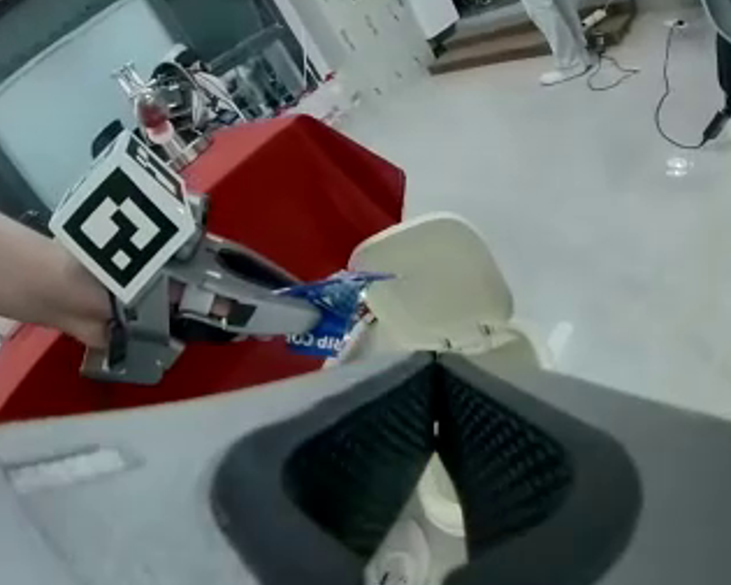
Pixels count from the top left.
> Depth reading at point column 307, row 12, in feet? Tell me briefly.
Maybe 7.6 ft.
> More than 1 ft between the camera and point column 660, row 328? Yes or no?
yes
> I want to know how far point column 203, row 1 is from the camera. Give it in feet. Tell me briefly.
I'd say 7.4 ft.
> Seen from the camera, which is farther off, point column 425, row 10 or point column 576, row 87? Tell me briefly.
It's point column 425, row 10.
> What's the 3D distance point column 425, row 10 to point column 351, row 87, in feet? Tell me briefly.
Around 3.4 ft, point to point.
